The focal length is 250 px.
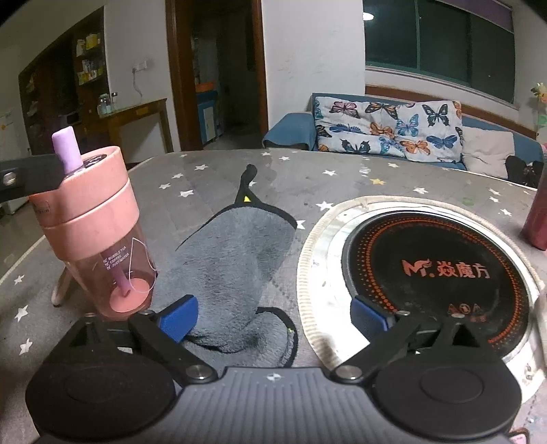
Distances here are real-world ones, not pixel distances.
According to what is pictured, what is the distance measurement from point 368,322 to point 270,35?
2.018 metres

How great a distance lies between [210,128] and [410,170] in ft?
9.931

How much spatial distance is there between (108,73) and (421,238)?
2.834 meters

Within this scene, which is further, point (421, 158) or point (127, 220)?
point (421, 158)

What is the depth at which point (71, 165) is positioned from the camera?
0.391ft

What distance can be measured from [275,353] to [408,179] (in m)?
0.367

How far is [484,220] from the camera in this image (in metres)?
0.269

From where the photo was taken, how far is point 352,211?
29.9cm

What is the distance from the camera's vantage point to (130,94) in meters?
1.835

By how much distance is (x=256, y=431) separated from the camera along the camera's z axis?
0.036 meters

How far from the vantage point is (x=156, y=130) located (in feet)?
6.576

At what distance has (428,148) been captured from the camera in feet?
4.516

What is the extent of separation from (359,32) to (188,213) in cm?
187.7

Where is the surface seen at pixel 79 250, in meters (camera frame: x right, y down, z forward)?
(-0.119, 0.007, 0.123)

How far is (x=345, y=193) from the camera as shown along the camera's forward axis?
0.338 meters

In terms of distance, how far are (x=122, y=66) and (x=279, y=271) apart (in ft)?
8.648

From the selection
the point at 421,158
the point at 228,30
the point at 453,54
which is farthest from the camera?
the point at 228,30

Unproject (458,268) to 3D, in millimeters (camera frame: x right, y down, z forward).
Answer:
(188, 31, 208)

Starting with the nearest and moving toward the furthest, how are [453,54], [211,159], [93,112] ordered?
[211,159], [453,54], [93,112]

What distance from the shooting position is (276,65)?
1569mm

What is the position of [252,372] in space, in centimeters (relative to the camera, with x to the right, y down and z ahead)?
(-0.5, 3.1, 5.4)

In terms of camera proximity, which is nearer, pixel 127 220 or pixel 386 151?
pixel 127 220

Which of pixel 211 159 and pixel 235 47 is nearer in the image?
pixel 211 159
